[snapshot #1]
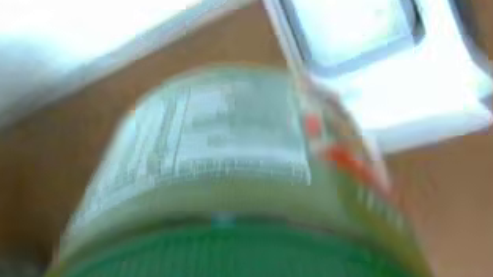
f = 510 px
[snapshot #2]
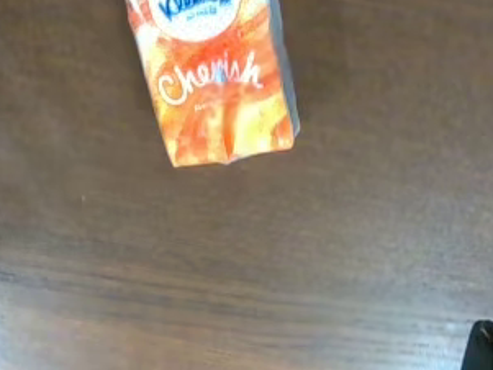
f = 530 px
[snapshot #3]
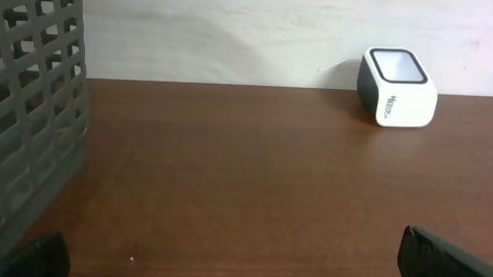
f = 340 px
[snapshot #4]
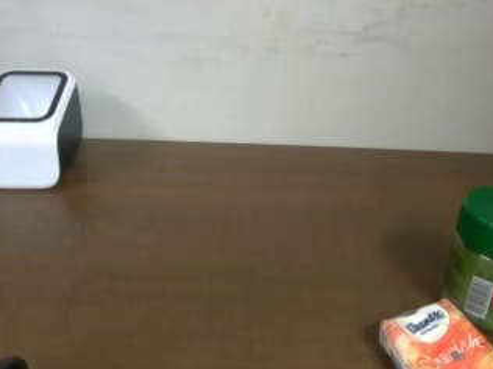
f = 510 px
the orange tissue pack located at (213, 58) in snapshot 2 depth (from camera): 19 cm
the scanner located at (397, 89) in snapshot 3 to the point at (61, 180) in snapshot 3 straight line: 45 cm
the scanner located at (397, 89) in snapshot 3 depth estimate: 49 cm
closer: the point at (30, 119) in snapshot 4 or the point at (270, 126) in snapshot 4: The point at (30, 119) in snapshot 4
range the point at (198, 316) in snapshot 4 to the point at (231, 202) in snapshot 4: 16 cm
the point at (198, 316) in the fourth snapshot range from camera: 36 cm
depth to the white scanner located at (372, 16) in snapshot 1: 27 cm
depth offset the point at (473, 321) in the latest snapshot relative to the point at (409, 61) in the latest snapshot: -24 cm
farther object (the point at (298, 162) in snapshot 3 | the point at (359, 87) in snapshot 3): The point at (359, 87) in snapshot 3
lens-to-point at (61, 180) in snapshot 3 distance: 34 cm
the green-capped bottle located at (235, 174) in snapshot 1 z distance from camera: 8 cm
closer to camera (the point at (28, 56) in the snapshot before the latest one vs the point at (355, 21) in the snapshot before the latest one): The point at (28, 56) in the snapshot before the latest one
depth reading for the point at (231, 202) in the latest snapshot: 50 cm
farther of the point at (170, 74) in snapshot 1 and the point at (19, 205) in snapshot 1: The point at (19, 205) in snapshot 1
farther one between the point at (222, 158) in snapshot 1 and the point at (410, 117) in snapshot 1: The point at (410, 117) in snapshot 1
